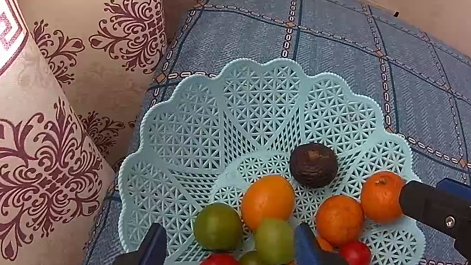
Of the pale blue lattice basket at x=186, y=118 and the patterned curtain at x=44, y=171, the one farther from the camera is the pale blue lattice basket.
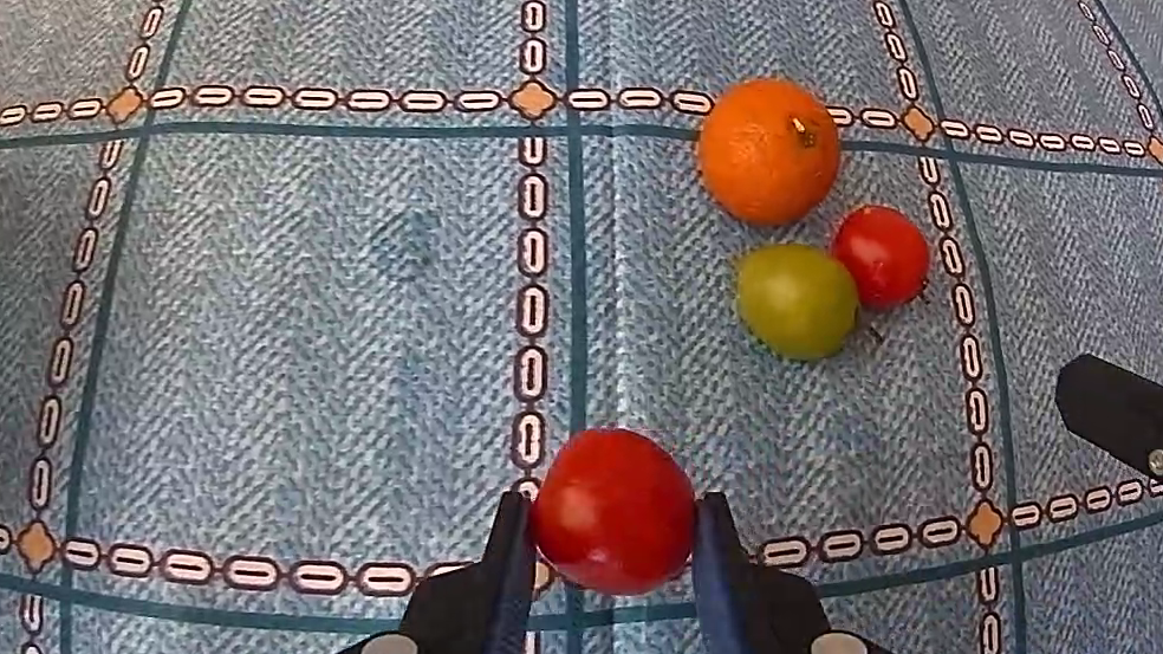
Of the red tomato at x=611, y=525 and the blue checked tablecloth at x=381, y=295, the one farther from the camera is the blue checked tablecloth.
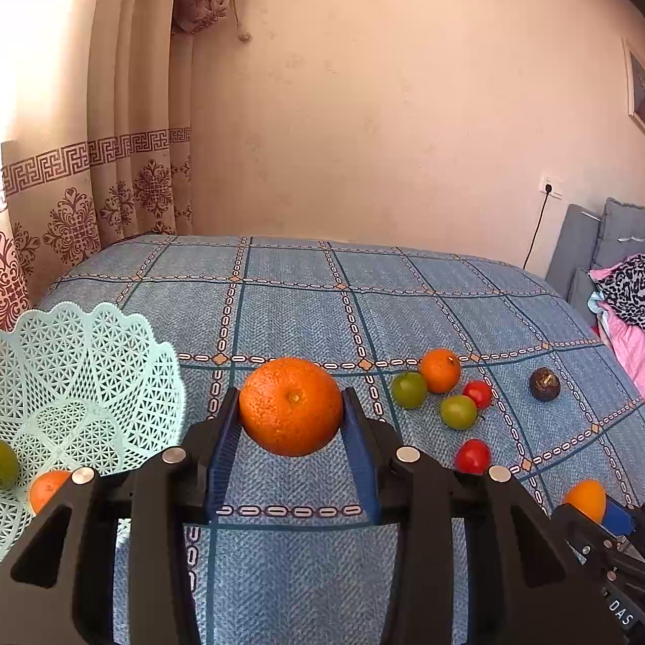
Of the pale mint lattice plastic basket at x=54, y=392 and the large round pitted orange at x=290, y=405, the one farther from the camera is the pale mint lattice plastic basket.
